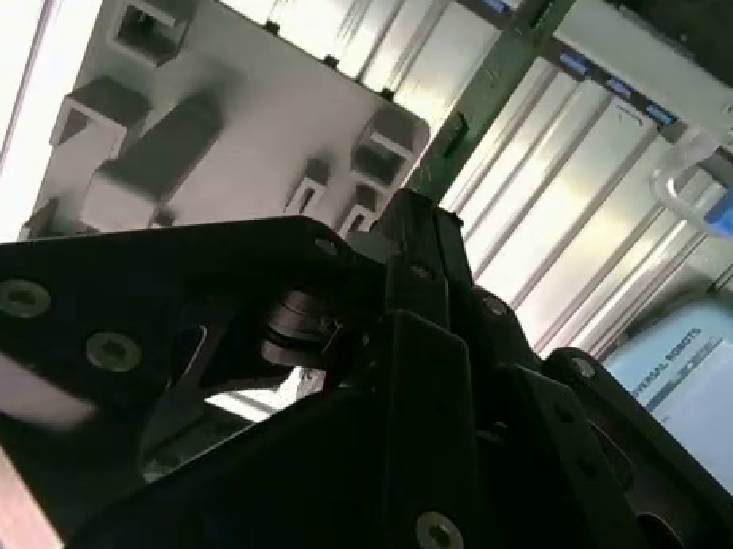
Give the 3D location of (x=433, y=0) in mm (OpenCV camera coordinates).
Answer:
(39, -159, 362)

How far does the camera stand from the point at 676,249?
17.25 inches

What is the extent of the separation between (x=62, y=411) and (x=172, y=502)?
0.017 meters

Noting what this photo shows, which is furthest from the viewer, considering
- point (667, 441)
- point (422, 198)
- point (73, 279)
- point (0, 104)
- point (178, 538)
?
point (0, 104)

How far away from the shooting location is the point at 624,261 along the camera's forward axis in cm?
44.5

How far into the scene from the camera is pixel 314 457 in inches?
3.03

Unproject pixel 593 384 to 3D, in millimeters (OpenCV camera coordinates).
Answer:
(43, 21, 118)

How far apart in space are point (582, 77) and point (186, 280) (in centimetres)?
34.8

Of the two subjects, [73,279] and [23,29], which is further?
[23,29]

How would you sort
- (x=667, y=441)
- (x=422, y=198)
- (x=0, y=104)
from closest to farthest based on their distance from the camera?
1. (x=667, y=441)
2. (x=422, y=198)
3. (x=0, y=104)

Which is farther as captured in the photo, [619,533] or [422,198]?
[422,198]

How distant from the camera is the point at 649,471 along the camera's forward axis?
0.104 m

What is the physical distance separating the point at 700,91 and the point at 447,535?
0.677 feet

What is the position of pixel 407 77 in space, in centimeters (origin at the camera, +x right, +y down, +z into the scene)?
(2.5, -12.1, 38.4)

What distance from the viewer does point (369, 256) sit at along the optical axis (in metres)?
0.135

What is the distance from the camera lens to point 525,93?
38.7cm

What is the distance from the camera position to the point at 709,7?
0.272 m

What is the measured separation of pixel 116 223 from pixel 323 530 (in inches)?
9.48

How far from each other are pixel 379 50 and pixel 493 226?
142mm

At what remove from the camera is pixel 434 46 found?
375mm

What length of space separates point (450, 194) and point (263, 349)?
1.072 feet

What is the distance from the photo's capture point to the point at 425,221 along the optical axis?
0.155m

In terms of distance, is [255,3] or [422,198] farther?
[255,3]
